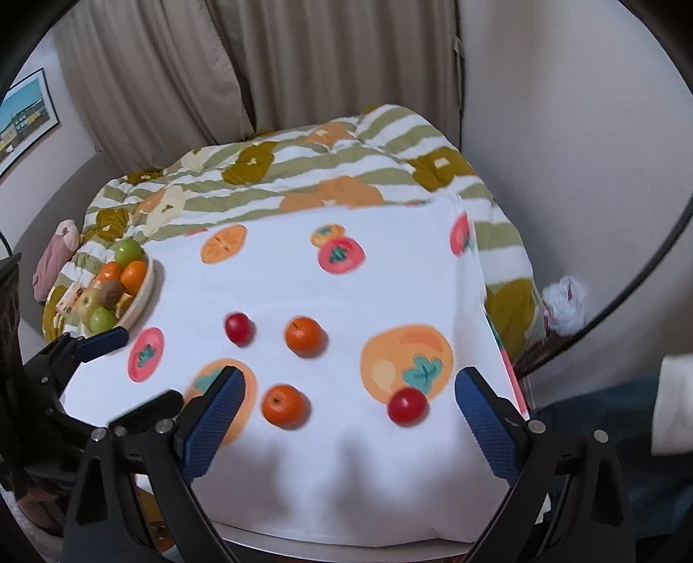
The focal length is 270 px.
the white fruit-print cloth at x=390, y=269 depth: 308 millimeters.
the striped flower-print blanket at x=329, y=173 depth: 752 millimeters.
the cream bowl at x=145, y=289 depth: 314 millimeters.
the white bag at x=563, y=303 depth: 507 millimeters.
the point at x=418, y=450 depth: 192 millimeters.
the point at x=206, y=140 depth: 1105 millimeters.
